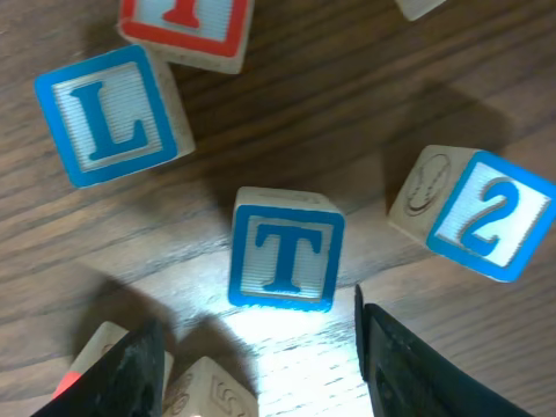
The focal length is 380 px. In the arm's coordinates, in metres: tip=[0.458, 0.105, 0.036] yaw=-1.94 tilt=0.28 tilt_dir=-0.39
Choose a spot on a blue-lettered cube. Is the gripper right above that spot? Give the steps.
Blue-lettered cube: pixel (109, 97)
Spot straight below the gripper: (250, 284)
Gap right in the image ~ -0.036 m
Gap up in the image ~ 0.061 m
Image right, in the arm's axes = (cos(yaw), sin(yaw)) = (cos(-1.94), sin(-1.94)) = (-0.361, -0.933)
Image up, in the arm's axes = (-sin(yaw), cos(yaw)) = (0.933, -0.361)
Move = gap right * image right + gap up * image up = -0.036 * (-0.361, -0.933) + 0.061 * (0.933, -0.361) = (0.070, 0.012) m
New position = tip + move = (0.458, 0.105) + (0.070, 0.012) = (0.528, 0.117) m
Length of the move = sqrt(0.070**2 + 0.012**2) = 0.071 m
Lined up (within 0.02 m)? 0.071 >= 0.02, so no
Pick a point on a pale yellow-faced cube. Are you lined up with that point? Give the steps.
Pale yellow-faced cube: pixel (206, 394)
Spot straight below the gripper: (250, 284)
Gap right in the image ~ -0.014 m
Gap up in the image ~ -0.032 m
Image right, in the arm's axes = (cos(yaw), sin(yaw)) = (cos(-1.94), sin(-1.94)) = (-0.361, -0.933)
Image up, in the arm's axes = (-sin(yaw), cos(yaw)) = (0.933, -0.361)
Move = gap right * image right + gap up * image up = -0.014 * (-0.361, -0.933) + (-0.032) * (0.933, -0.361) = (-0.025, 0.025) m
New position = tip + move = (0.458, 0.105) + (-0.025, 0.025) = (0.433, 0.130) m
Length of the move = sqrt((-0.025)**2 + 0.025**2) = 0.035 m
Lined up (within 0.02 m)? 0.035 >= 0.02, so no
